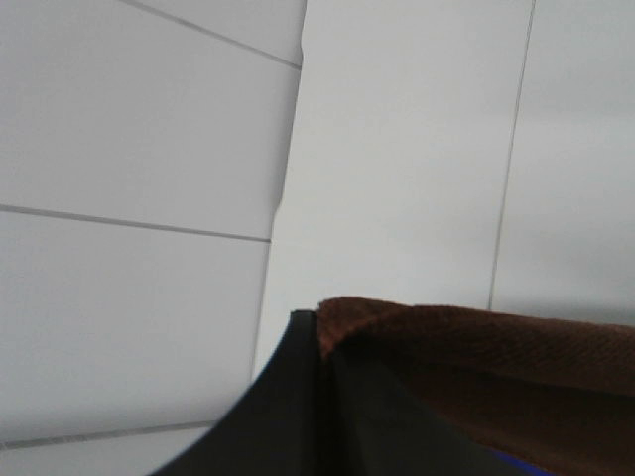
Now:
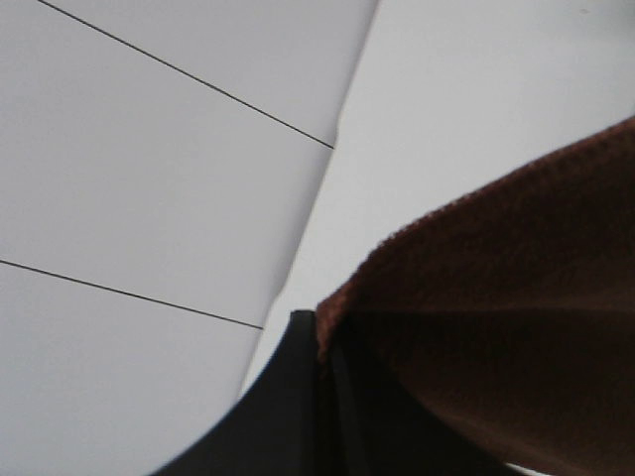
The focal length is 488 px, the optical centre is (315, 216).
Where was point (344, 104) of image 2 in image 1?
[302, 29]
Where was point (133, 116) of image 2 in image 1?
[123, 59]
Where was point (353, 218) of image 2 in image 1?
[332, 119]
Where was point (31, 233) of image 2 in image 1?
[56, 175]
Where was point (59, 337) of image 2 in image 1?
[99, 266]
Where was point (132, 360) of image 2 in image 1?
[165, 278]
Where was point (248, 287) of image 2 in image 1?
[251, 202]
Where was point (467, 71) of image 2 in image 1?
out of view
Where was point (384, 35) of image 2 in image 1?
out of view
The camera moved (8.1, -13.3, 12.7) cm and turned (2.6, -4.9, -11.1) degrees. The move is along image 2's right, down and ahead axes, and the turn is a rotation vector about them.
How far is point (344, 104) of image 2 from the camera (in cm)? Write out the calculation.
Same point in image 1: (302, 29)
Lens distortion: small
With the camera's turn undone = (302, 29) rotated by (-2.6, 4.9, 11.1) degrees = (377, 58)
Parallax in y = 58 - 104 = -46 px
Pixels from centre = 58 - 216 = -158 px
Depth = (focal length * move down - pixels from centre * move ahead) / parallax = (488 * (-13.3) - (-158) * 12.7) / (-46) = (-6490.4 - (-2006.6)) / (-46) = -4483.8 / (-46) = 97.5 cm
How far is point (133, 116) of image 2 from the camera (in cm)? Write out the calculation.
Same point in image 1: (123, 59)
Lens distortion: small
With the camera's turn undone = (123, 59) rotated by (-2.6, 4.9, 11.1) degrees = (202, 58)
Parallax in x = 202 - 133 = 69 px
Pixels from centre = 202 - 315 = -113 px
Depth = (focal length * move right - pixels from centre * move ahead) / parallax = (488 * 8.1 - (-113) * 12.7) / 69 = (3952.8 - (-1435.1)) / 69 = 5387.9 / 69 = 78.1 cm
